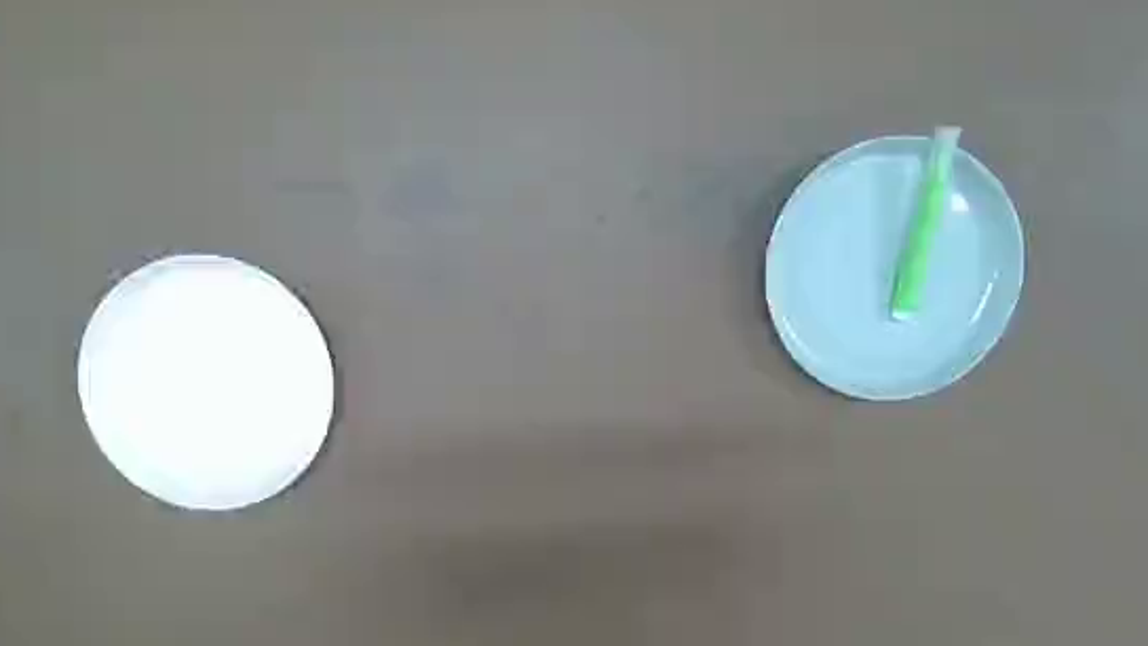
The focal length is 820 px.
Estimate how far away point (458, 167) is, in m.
0.579
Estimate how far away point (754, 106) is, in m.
0.575
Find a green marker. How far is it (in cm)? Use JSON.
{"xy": [921, 224], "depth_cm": 57.2}
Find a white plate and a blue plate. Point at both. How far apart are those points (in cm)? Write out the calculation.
White plate: pixel (205, 381), depth: about 59.3 cm
Blue plate: pixel (832, 300), depth: about 58.9 cm
Gap across the image: about 45.8 cm
Depth gap = 59.3 - 58.9 = 0.4 cm
Straight-line distance = sqrt(gap across the image^2 + depth gap^2) = sqrt(45.8^2 + 0.4^2) = 45.8 cm
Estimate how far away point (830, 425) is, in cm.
60.8
